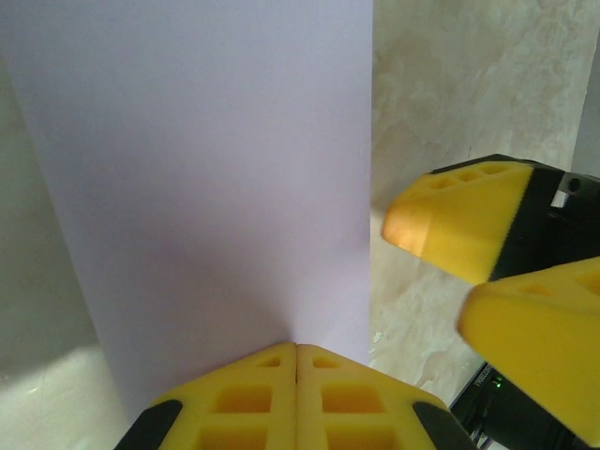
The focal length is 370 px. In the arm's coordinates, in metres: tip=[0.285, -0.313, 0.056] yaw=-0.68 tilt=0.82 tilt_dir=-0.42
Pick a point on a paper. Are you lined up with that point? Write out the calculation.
Paper: pixel (201, 128)
Spot straight below the gripper: (252, 336)
Gap right in the picture ≈ -0.010 m
Gap up in the picture ≈ 0.058 m
Picture right, in the arm's axes = (cos(yaw), sin(yaw)) = (cos(-0.68), sin(-0.68)) = (0.778, -0.629)
Picture up, in the arm's axes = (-sin(yaw), cos(yaw)) = (0.629, 0.778)
Move = gap right * picture right + gap up * picture up = -0.010 * (0.778, -0.629) + 0.058 * (0.629, 0.778) = (0.029, 0.051) m
Goal = tip + move = (0.285, -0.313) + (0.029, 0.051) = (0.314, -0.262) m
Length of the move = sqrt(0.029^2 + 0.051^2) = 0.059 m
Lined up (within 0.02 m)? 0.059 >= 0.02, so no
